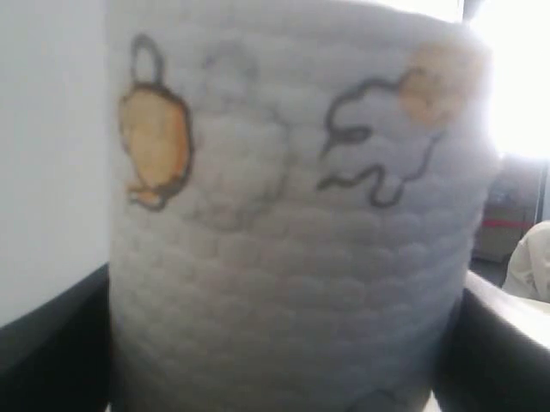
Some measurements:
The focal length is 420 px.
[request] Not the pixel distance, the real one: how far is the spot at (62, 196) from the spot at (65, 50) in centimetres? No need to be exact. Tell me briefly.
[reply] Around 25 cm, point to point.
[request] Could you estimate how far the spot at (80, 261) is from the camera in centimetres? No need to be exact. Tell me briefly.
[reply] Around 78 cm.
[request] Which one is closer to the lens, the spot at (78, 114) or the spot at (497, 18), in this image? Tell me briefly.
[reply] The spot at (78, 114), I think.
